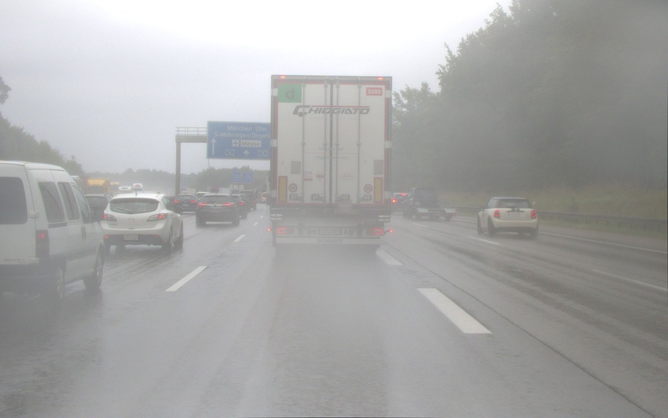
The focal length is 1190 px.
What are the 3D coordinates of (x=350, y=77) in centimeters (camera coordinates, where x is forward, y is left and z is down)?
(2535, -40, -270)

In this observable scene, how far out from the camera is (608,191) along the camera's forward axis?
69.2m

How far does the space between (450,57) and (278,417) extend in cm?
839

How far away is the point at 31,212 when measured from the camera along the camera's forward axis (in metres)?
14.4

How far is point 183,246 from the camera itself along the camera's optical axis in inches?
1121

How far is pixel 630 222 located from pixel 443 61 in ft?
106

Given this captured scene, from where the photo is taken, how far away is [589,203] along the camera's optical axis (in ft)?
211

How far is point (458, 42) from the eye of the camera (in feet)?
82.0

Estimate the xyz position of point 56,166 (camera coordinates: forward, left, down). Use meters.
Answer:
(15.88, 3.66, -0.51)

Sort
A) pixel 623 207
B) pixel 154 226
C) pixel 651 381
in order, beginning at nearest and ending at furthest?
pixel 651 381, pixel 154 226, pixel 623 207

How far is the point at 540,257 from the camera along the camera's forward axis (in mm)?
40399

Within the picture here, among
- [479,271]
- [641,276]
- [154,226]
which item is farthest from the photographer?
[154,226]

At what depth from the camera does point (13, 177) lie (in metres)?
14.5

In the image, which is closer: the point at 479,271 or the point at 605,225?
the point at 479,271

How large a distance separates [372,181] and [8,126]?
12086mm

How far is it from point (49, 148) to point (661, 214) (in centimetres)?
3983

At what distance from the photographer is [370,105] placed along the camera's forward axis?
83.1 ft

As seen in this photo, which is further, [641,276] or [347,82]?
[347,82]

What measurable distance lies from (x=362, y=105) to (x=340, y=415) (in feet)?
21.5

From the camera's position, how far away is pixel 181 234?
28.5 m

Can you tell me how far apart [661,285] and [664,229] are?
101 ft

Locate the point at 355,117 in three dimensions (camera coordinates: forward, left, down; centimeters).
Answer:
(2549, -51, -185)

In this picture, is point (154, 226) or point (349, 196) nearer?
point (349, 196)
